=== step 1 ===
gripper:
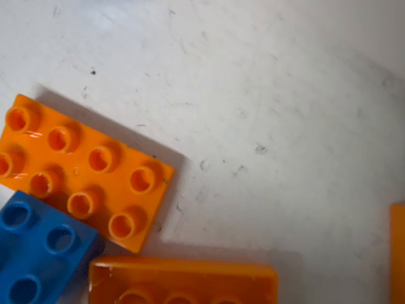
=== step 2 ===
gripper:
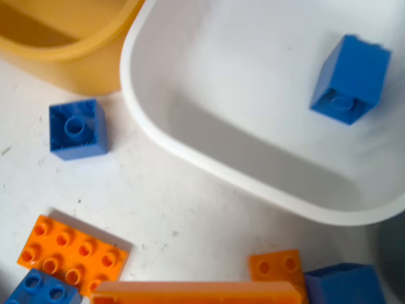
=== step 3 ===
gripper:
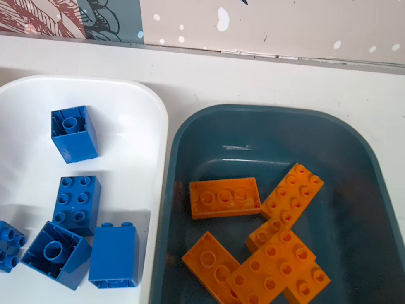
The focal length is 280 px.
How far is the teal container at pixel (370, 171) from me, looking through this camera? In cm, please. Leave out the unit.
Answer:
22.3
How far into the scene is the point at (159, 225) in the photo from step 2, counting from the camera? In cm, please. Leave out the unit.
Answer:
18.6
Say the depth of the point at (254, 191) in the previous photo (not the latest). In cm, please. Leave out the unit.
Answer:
12.6
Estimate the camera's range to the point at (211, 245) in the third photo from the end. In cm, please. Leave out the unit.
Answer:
10.5
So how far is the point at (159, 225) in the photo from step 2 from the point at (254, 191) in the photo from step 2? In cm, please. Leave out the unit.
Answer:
8.5
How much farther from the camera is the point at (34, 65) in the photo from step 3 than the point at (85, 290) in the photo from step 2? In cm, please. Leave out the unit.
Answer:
19.7
